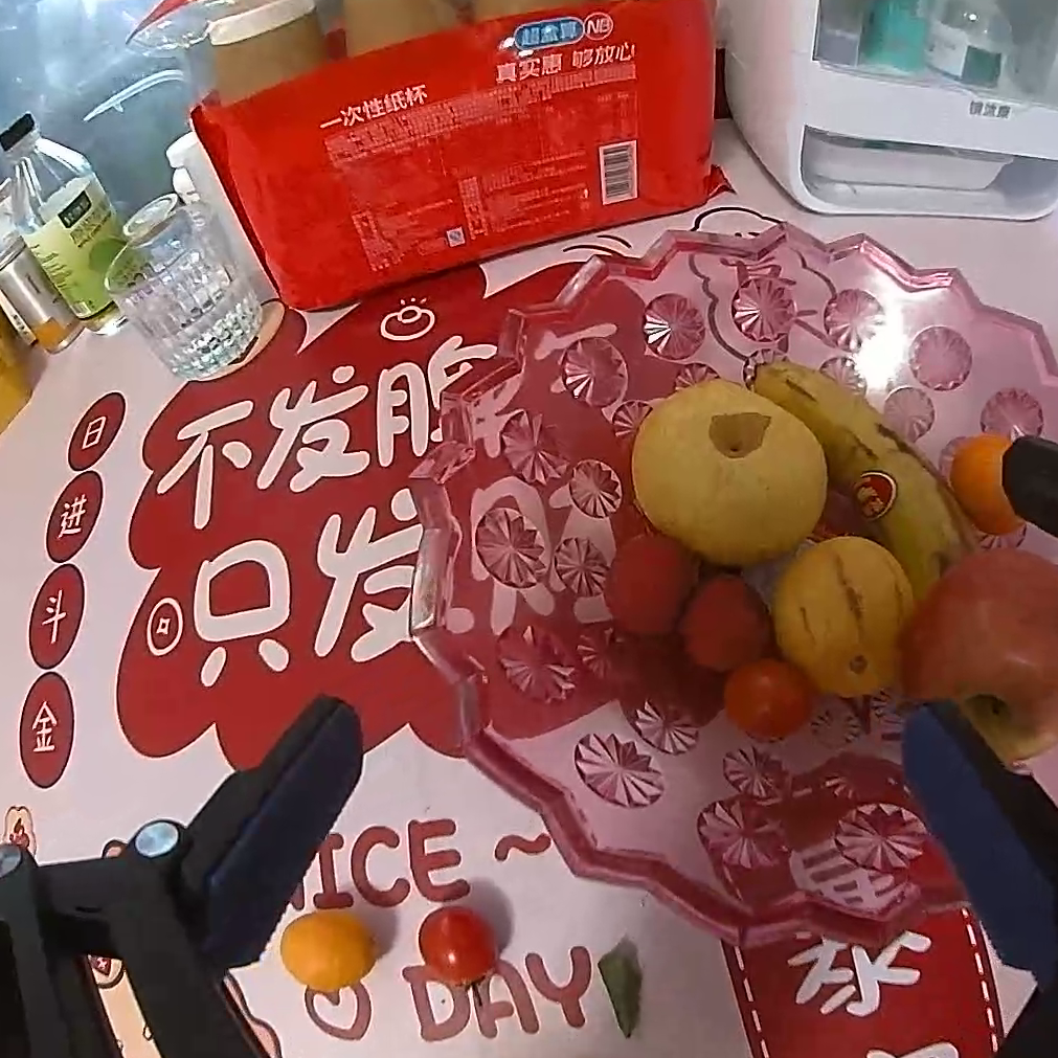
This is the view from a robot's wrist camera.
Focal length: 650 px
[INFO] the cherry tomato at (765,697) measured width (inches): 1.1
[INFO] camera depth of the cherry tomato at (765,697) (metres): 0.199
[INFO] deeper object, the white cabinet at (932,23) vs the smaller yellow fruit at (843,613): white cabinet
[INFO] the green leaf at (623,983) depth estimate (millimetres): 182
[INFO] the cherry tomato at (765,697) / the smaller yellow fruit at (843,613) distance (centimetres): 3.7
